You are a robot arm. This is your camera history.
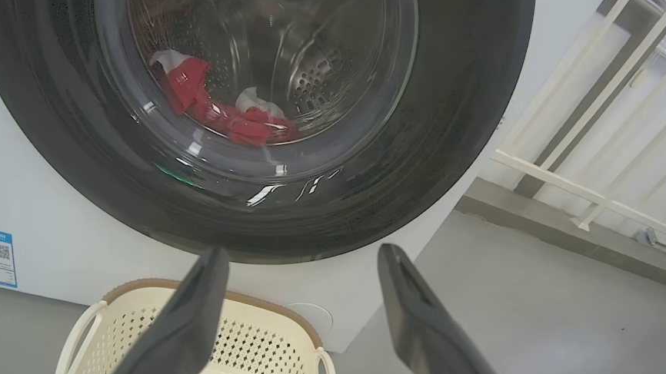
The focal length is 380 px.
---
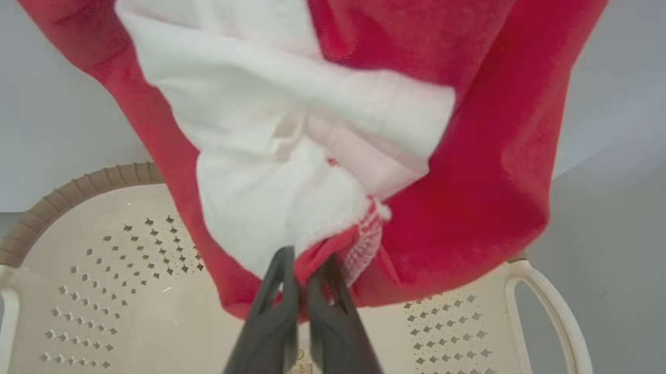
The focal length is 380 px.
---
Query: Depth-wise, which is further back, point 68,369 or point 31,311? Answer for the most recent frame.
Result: Point 68,369
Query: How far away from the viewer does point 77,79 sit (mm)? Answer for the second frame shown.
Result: ~196 mm
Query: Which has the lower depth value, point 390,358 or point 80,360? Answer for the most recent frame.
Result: Point 80,360
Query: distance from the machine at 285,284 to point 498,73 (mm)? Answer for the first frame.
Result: ~346 mm
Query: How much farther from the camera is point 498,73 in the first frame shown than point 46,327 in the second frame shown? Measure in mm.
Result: 167 mm
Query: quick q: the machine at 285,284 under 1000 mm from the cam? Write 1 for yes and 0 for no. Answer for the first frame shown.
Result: 1
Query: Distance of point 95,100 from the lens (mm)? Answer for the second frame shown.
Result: ~211 mm
